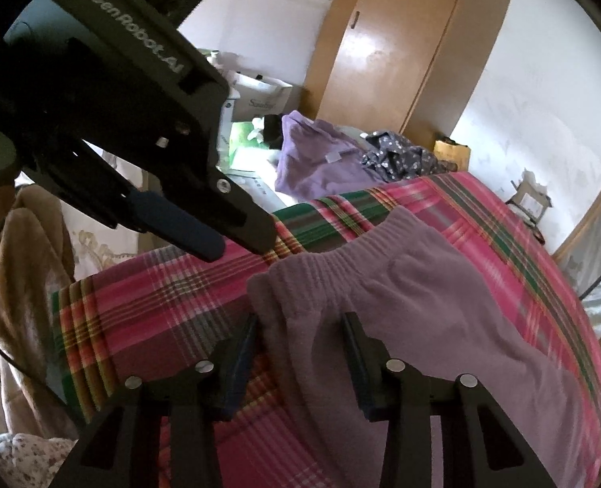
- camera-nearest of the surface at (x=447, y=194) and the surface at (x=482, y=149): the surface at (x=447, y=194)
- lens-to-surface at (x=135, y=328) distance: 0.106 m
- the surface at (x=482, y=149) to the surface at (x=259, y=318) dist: 1.579 m
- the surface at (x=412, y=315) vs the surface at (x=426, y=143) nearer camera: the surface at (x=412, y=315)
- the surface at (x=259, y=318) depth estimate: 0.118 m
